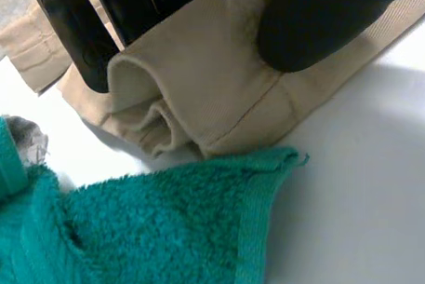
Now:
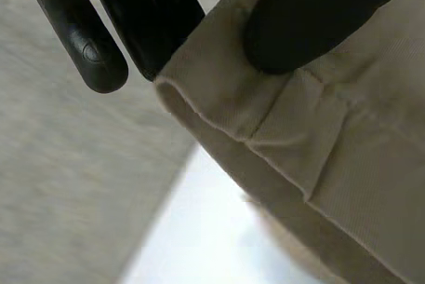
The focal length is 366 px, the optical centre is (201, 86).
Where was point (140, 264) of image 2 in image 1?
[2, 65]
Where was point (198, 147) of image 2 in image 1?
out of view
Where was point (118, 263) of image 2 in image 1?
out of view
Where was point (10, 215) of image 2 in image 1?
out of view
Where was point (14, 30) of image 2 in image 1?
out of view
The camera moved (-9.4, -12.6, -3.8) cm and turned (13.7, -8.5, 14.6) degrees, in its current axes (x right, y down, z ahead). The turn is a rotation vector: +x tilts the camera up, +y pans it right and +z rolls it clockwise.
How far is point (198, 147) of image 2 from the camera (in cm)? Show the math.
Match in image 1: out of view, so can't triangulate
Estimated depth ≈ 68.6 cm
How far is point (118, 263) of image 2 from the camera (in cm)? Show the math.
Match in image 1: out of view, so can't triangulate
Estimated depth ≈ 61.2 cm
